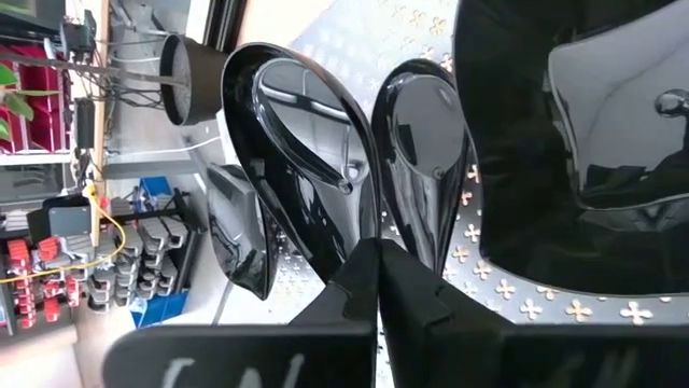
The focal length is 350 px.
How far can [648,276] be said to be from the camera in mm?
80

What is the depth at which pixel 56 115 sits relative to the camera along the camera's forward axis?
377.0cm

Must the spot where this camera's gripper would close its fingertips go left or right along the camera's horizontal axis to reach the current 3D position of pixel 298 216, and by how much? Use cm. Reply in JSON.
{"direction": "left", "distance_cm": 3.2}

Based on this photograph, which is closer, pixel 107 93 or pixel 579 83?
pixel 579 83

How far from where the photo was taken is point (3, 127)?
3620mm

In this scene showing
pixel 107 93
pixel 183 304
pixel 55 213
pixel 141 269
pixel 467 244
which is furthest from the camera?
pixel 183 304

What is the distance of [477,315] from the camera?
0.06 metres

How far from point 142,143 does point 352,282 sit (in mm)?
4086

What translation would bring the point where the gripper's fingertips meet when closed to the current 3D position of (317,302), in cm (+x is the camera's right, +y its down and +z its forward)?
(-1.6, 0.1, -4.2)

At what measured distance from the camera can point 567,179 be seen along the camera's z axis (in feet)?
0.36

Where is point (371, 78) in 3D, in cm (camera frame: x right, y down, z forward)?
(1.2, -5.9, 17.4)

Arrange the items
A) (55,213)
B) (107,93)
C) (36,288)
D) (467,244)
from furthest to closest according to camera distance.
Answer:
(36,288) → (55,213) → (107,93) → (467,244)

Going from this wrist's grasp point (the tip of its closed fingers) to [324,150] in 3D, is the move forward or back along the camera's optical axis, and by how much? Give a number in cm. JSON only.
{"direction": "forward", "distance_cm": 3.6}

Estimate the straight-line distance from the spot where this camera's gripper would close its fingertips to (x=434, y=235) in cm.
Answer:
3.3

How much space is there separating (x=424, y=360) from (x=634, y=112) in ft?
0.31

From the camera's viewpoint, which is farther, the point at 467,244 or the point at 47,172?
the point at 47,172

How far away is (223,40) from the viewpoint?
1.687ft

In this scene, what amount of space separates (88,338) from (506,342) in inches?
179.60

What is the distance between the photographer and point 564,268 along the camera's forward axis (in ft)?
0.31

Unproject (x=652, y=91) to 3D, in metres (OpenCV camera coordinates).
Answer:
(0.085, -0.030, 0.096)

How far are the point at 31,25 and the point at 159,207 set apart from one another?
1539 millimetres

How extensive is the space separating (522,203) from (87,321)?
4.42 meters

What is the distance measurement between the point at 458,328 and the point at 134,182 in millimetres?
3852

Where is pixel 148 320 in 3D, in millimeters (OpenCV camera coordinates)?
(-1865, 1153, 3232)

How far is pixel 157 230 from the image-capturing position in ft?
8.60

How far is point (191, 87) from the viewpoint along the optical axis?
1.441 ft

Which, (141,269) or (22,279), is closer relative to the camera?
(22,279)
